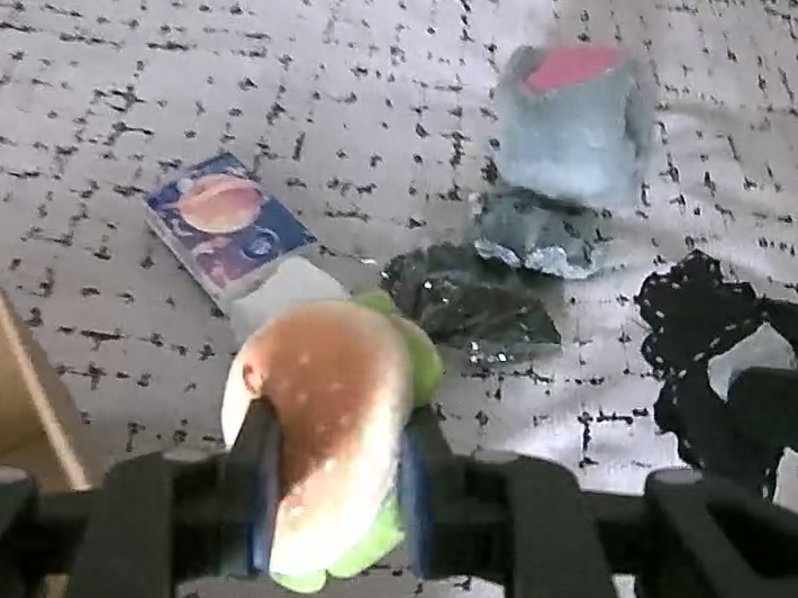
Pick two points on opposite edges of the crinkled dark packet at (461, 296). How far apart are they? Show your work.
True size ≈ 6.8 cm
Opposite edges: (412, 251), (531, 359)
Apparent size = √((531 - 412)² + (359 - 251)²) = 161 px
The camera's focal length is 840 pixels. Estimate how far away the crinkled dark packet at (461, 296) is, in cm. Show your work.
Depth = focal length · true size / apparent size = 840 · 6.8 / 161 = 35.5 cm
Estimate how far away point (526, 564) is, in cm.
7.7
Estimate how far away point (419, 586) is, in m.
0.280
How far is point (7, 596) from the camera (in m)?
0.076
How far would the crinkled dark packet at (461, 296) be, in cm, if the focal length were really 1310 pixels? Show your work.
Depth = focal length · true size / apparent size = 1310 · 6.8 / 161 = 55.3 cm
